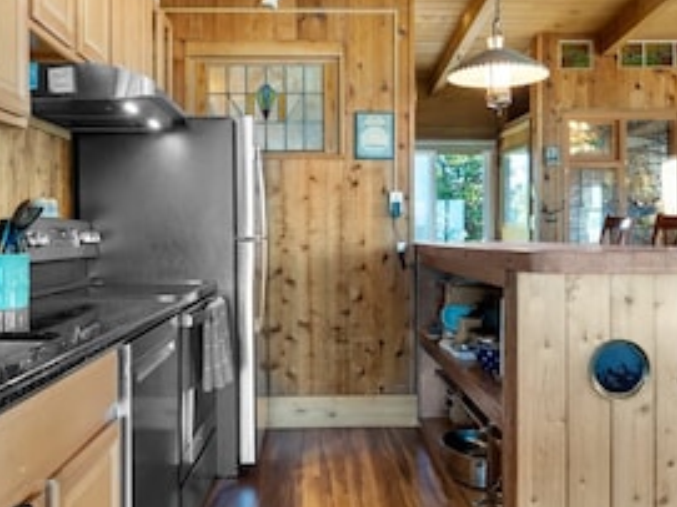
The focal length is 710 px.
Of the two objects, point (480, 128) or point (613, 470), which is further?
point (480, 128)

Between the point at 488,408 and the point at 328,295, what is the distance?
184 cm

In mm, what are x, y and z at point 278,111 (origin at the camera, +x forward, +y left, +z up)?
(4138, 356, 830)

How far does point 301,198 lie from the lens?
13.5ft

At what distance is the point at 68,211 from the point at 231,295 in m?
0.83

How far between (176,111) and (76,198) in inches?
27.6

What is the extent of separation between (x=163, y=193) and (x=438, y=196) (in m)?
6.81

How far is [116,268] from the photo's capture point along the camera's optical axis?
3177 millimetres

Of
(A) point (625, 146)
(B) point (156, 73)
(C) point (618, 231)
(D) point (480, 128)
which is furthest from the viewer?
(D) point (480, 128)

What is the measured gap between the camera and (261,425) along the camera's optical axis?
12.5 ft

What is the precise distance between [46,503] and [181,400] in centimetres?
107

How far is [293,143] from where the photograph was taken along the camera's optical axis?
4136 millimetres

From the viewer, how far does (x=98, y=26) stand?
2.56 m

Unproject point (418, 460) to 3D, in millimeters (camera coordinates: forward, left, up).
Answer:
(3448, -382, -1005)

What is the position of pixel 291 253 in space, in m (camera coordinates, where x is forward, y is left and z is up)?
(4.13, 0.28, 0.00)

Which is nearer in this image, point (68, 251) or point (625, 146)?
point (68, 251)

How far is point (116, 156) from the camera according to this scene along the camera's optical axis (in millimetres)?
3169

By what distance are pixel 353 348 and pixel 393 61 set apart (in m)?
1.69

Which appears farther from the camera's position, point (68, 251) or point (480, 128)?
point (480, 128)

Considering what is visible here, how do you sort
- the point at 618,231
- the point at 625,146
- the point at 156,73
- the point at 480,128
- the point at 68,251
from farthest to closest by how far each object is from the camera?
the point at 480,128 > the point at 625,146 > the point at 618,231 > the point at 156,73 > the point at 68,251

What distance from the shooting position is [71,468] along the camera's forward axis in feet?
4.57

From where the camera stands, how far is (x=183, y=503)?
2384 mm

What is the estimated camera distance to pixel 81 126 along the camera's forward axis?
3027 mm
